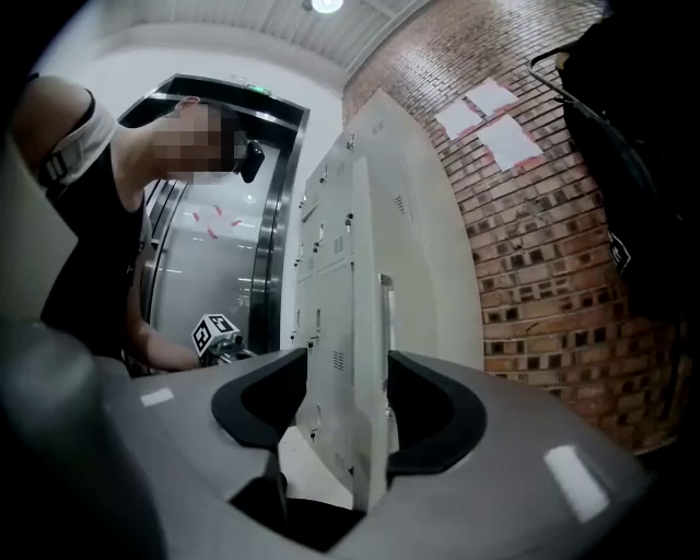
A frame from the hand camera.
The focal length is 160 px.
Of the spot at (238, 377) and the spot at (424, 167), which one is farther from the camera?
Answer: The spot at (424, 167).
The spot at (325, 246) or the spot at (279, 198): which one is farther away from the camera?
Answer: The spot at (279, 198).
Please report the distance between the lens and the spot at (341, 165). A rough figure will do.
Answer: 81 cm.
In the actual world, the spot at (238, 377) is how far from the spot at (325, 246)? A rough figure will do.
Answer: 78 cm.
